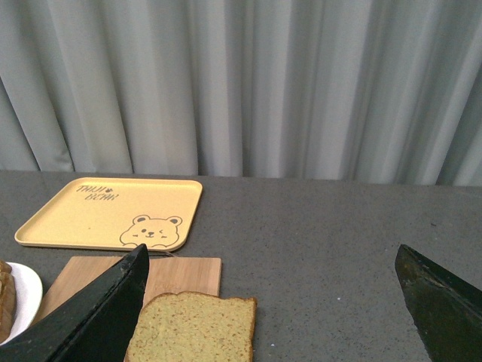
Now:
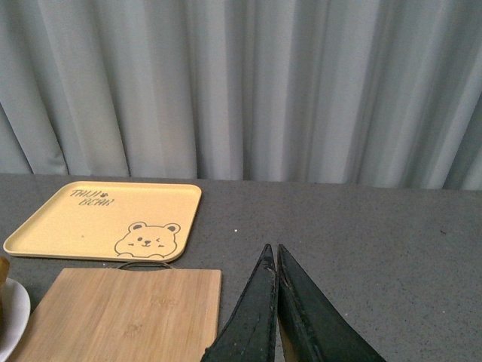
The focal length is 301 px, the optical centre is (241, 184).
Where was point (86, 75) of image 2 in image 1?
[92, 75]
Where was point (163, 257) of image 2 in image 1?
[165, 247]
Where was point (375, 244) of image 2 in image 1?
[368, 235]
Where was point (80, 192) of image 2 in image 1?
[86, 188]
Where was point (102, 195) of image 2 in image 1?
[106, 191]
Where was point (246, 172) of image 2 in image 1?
[245, 168]
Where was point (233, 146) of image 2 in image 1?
[233, 144]
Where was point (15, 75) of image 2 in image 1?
[25, 76]
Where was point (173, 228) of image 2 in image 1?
[175, 221]
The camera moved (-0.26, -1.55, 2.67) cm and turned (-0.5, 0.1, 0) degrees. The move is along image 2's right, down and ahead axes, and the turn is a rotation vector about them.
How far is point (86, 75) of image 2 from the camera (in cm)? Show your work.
In image 1: (92, 75)
Lens distortion: small
Without the rotation = (92, 75) rotated by (0.5, -0.1, 0) degrees = (91, 72)
Shift in x = 91 - 86 = 5 px, too small to triangulate
Estimated depth ≈ 57.0 cm
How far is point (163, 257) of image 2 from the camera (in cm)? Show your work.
In image 1: (165, 247)
Lens distortion: small
Without the rotation = (165, 247) rotated by (0.5, -0.1, 0) degrees = (165, 244)
Shift in y = 244 - 257 = -13 px
Pixels from centre = 244 - 184 = 60 px
Depth = (focal length * move down - pixels from centre * move ahead) / shift = (301 * (-1.55) - 60 * 2.67) / (-13) = (-466.55 - 160.2) / (-13) = -626.75 / (-13) = 48.2 cm
